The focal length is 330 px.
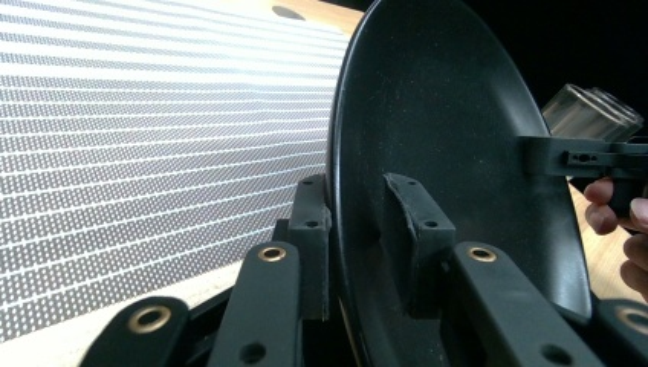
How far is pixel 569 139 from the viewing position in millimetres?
198

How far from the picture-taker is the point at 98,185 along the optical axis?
0.161 metres

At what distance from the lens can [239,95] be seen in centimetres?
26.4

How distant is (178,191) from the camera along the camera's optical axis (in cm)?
17.8

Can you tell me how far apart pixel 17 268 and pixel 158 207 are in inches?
2.23

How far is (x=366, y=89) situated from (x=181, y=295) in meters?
0.117

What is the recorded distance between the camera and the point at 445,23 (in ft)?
0.560

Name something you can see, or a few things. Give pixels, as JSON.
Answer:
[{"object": "glasses", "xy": [593, 113]}]

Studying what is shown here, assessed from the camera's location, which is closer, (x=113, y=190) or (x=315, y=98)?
(x=113, y=190)

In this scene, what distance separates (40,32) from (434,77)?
25.2 centimetres

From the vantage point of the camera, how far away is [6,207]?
0.137m

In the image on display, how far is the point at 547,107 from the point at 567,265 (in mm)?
197

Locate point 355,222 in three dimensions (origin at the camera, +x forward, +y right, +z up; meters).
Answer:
(0.098, 0.009, -0.011)

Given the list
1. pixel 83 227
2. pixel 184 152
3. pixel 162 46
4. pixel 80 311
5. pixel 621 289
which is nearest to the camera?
pixel 80 311

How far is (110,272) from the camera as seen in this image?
0.137 m

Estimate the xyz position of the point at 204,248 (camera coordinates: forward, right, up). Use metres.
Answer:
(0.163, -0.060, -0.031)

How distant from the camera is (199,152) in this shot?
0.672 feet
